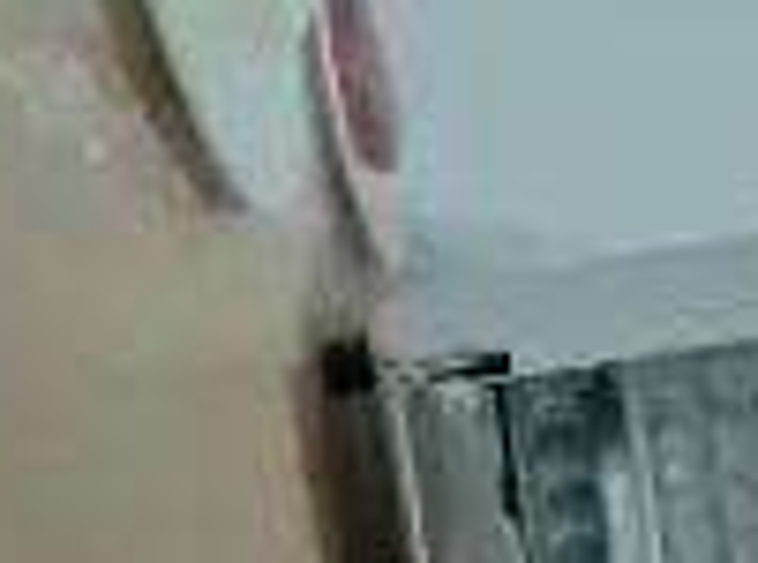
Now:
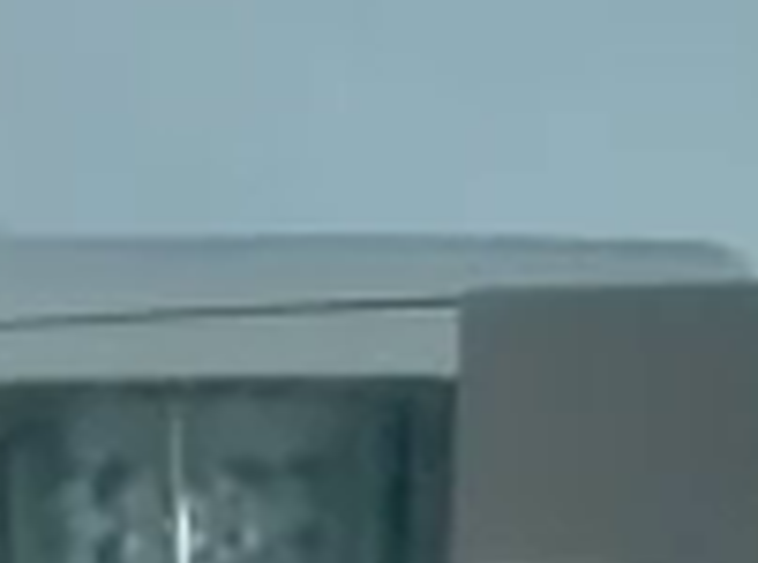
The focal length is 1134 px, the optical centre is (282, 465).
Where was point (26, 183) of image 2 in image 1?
[510, 188]
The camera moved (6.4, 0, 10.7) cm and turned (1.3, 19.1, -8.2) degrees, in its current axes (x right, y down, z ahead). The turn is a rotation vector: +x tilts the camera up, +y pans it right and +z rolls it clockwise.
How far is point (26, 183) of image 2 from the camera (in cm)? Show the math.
Match in image 1: (510, 188)
Lens distortion: too large to triangulate
Depth by eye ≈ 56.3 cm
